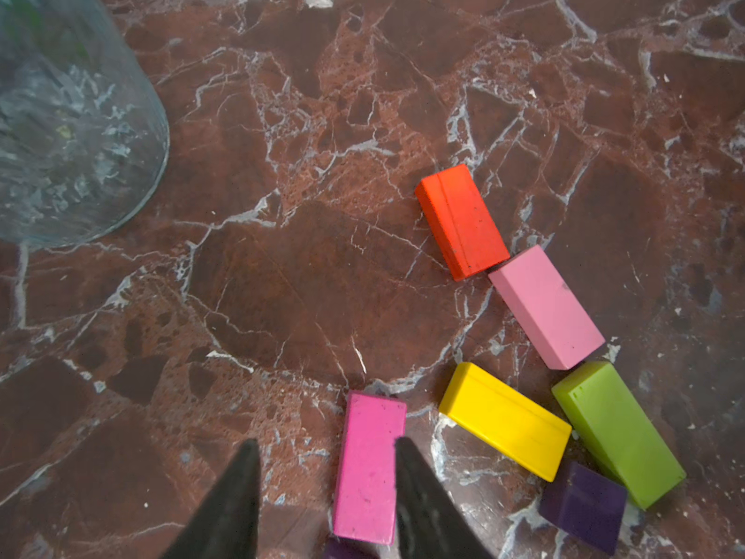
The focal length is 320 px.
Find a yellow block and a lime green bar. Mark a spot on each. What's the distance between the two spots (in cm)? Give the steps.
Yellow block: pixel (481, 403), depth ≈ 16.3 cm
Lime green bar: pixel (622, 438), depth ≈ 16.1 cm
Offset across the image ≈ 7.4 cm
Depth offset = 16.3 - 16.1 = 0.2 cm
Total distance = √(offset across the image² + depth offset²) = √(7.4² + 0.2²) = 7.4 cm
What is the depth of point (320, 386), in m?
0.17
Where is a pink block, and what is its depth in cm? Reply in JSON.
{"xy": [556, 323], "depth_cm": 17.2}
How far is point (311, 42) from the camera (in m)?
0.22
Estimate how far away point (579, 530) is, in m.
0.15
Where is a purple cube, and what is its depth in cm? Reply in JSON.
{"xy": [584, 499], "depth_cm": 15.4}
